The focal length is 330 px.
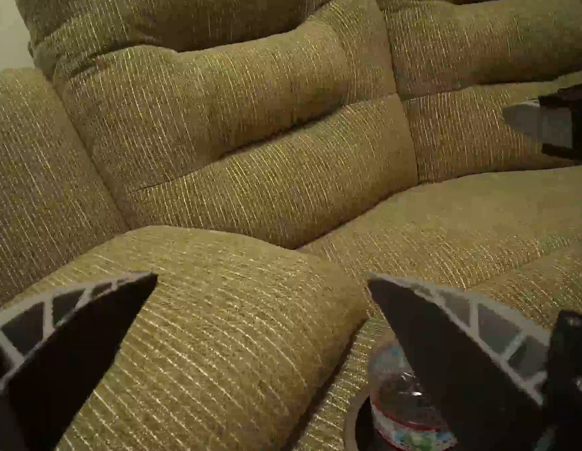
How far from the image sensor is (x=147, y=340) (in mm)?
229

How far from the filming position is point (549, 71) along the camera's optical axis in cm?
66.5

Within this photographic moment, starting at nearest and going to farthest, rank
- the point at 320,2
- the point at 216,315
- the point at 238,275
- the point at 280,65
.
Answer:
the point at 216,315
the point at 238,275
the point at 280,65
the point at 320,2

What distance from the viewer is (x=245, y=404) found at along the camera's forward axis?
202 millimetres

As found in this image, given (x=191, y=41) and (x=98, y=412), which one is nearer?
(x=98, y=412)

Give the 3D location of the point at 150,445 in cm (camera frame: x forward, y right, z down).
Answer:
(17.0, -7.7, 12.5)

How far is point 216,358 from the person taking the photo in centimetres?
21.6

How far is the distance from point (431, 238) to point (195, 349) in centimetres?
41.0

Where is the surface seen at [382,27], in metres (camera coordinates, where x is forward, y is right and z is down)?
(0.672, 0.211, -0.435)

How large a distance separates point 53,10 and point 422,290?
2.031ft

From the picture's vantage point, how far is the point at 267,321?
243mm

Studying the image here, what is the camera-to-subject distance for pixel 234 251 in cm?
32.6

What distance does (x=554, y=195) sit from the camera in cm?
55.0

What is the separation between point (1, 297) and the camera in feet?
1.259

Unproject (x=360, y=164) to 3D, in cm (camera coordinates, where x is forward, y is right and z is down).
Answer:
(64.4, 14.1, -11.8)

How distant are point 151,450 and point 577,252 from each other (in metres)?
0.527

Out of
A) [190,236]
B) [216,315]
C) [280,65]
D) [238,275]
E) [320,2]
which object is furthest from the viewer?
[320,2]

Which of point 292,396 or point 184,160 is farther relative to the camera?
point 184,160

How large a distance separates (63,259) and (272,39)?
0.541 m

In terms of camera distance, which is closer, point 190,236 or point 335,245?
point 190,236

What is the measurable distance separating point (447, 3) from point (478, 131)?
0.308m

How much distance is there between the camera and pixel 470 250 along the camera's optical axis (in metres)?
0.462

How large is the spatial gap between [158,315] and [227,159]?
364 millimetres
